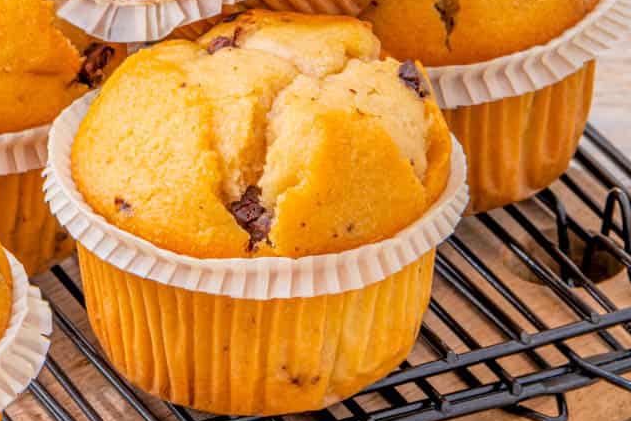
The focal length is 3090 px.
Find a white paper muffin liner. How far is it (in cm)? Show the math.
Pixel: (245, 267)
Edge pixels: (54, 213), (443, 241)
Apparent size = sqrt((443 - 54)^2 + (241 - 213)^2) = 390 px
Actual size: about 7.0 cm
Depth = focal length * actual size / apparent size = 3090 * 7.0 / 390 = 55.5 cm
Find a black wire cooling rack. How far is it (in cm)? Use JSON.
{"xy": [459, 366], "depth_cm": 58.6}
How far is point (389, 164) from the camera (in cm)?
55.8
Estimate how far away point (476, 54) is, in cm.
60.4
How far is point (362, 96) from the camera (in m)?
0.561
